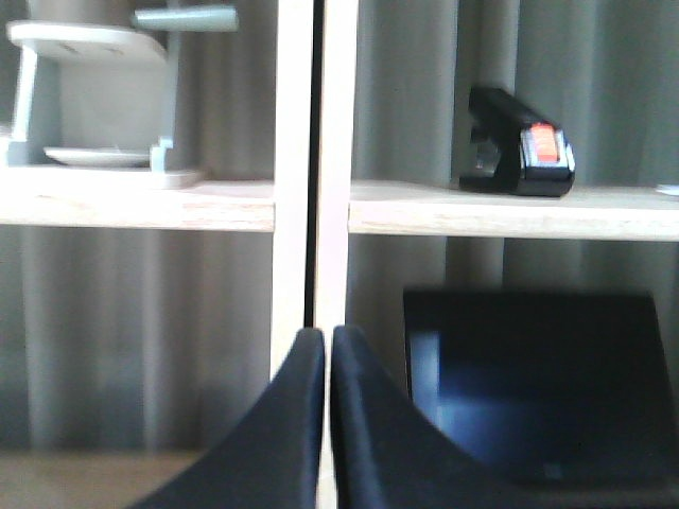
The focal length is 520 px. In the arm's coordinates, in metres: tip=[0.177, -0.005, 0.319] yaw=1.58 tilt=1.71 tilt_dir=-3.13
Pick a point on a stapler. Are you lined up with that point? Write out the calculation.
Stapler: at (519, 157)
Spot straight below the gripper: (325, 364)
Offset right in the image: about 0.141 m
Offset up in the image: about 0.259 m
Image right, in the arm's axes = (cos(yaw), sin(yaw)) = (cos(1.58), sin(1.58)) = (-0.009, 1.000)
Image up, in the arm's axes = (-sin(yaw), cos(yaw)) = (-1.000, -0.009)
Move = offset right * image right + offset up * image up = 0.141 * (-0.009, 1.000) + 0.259 * (-1.000, -0.009) = (-0.260, 0.139) m
Target = tip + move = (0.177, -0.005) + (-0.260, 0.139) = (-0.083, 0.134) m
Distance to move = sqrt((-0.260)^2 + 0.139^2) = 0.295 m
Lined up (within 0.02 m)? 0.295 >= 0.02, so no
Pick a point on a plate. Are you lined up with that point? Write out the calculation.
Plate: at (101, 157)
Spot straight below the gripper: (325, 364)
Offset right in the image: about -0.158 m
Offset up in the image: about 0.282 m
Image right, in the arm's axes = (cos(yaw), sin(yaw)) = (cos(1.58), sin(1.58)) = (-0.009, 1.000)
Image up, in the arm's axes = (-sin(yaw), cos(yaw)) = (-1.000, -0.009)
Move = offset right * image right + offset up * image up = -0.158 * (-0.009, 1.000) + 0.282 * (-1.000, -0.009) = (-0.281, -0.161) m
Target = tip + move = (0.177, -0.005) + (-0.281, -0.161) = (-0.104, -0.166) m
Distance to move = sqrt((-0.281)^2 + (-0.161)^2) = 0.324 m
Lined up (within 0.02 m)? 0.324 >= 0.02, so no
